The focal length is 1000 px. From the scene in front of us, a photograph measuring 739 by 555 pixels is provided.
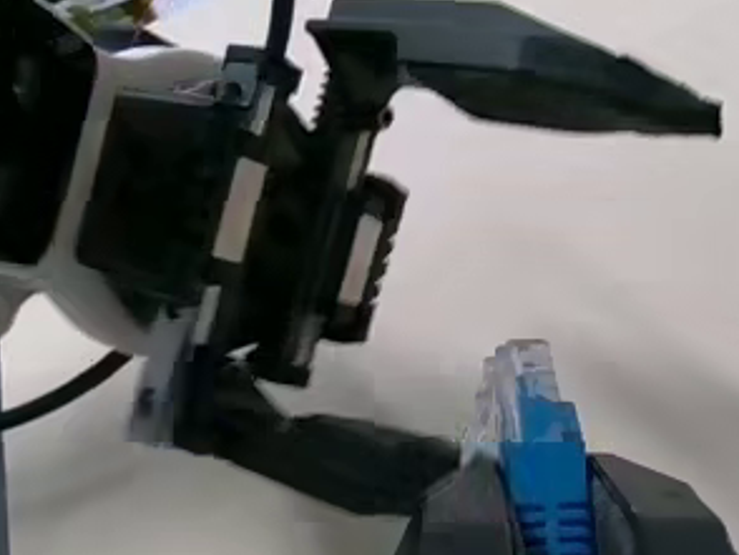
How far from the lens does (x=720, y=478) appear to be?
22.6 cm

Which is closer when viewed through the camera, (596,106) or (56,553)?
(596,106)

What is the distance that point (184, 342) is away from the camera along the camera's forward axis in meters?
0.187

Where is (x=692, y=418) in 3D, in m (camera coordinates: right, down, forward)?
(0.081, 0.035, 0.243)

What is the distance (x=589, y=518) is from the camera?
85 millimetres

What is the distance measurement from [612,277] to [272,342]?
12.8 centimetres

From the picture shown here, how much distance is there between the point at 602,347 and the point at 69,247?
0.495 ft

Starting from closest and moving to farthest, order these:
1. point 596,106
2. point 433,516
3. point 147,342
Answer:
point 433,516
point 596,106
point 147,342

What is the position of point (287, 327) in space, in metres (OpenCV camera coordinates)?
(-0.016, 0.011, 0.205)

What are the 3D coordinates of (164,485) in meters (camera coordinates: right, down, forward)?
(-0.063, 0.064, 0.303)

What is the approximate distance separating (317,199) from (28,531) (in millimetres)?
177

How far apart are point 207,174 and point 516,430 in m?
0.097

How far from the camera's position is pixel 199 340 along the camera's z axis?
0.187 metres

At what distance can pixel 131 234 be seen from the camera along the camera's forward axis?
0.181 metres

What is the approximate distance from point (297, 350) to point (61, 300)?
47mm

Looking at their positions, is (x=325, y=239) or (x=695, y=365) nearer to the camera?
(x=325, y=239)

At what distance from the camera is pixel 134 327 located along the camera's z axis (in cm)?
20.2

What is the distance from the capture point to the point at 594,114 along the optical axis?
170 millimetres

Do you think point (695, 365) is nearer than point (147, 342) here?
No

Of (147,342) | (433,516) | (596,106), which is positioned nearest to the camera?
(433,516)

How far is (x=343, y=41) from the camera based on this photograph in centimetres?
19.4

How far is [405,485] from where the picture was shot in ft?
0.577

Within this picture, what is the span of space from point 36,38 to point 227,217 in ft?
0.138
